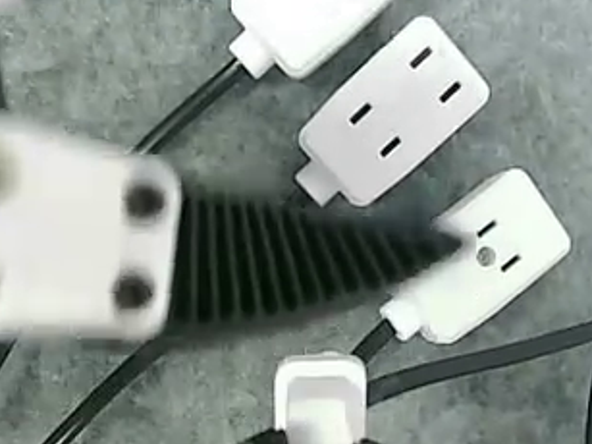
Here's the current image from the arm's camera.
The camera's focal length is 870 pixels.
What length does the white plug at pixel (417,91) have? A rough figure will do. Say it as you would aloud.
six centimetres
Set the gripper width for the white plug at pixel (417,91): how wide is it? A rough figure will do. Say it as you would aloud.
three centimetres
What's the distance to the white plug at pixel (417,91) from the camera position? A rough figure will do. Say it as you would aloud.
twenty-three centimetres
